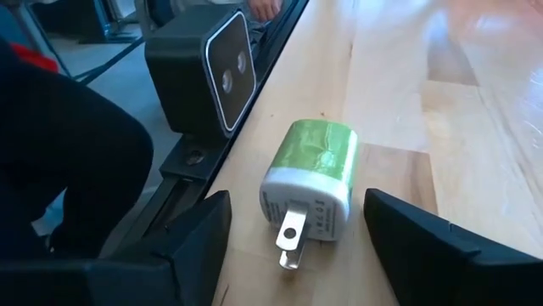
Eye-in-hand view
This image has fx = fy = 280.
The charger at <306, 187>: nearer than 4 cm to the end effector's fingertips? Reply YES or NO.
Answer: YES
